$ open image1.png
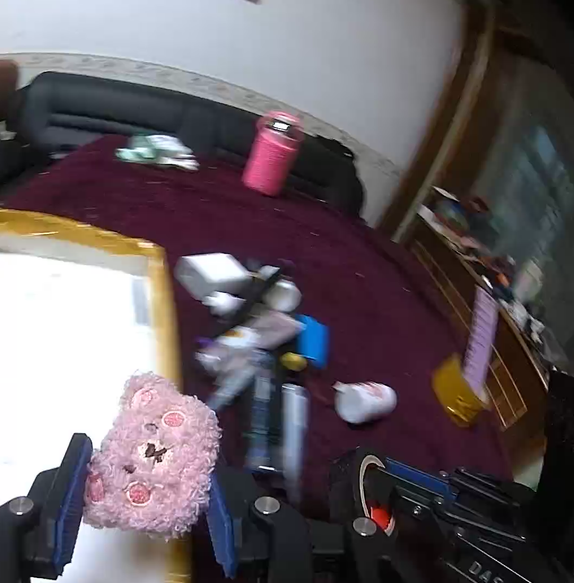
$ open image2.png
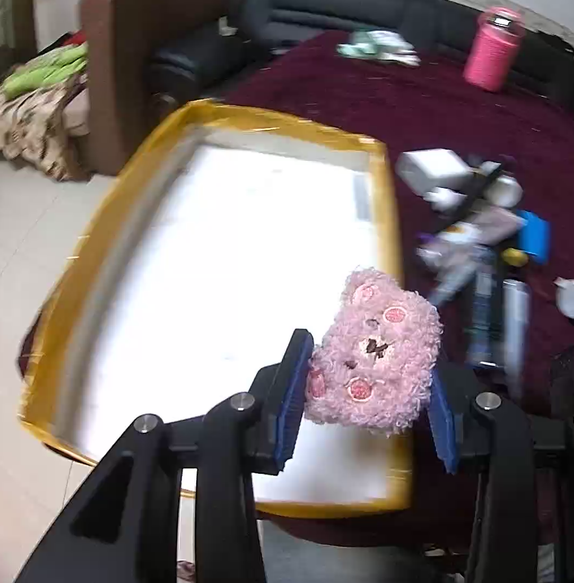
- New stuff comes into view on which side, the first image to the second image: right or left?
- left
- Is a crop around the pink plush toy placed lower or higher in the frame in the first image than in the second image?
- lower
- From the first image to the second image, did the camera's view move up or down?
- down
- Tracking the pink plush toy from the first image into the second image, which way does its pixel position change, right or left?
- right
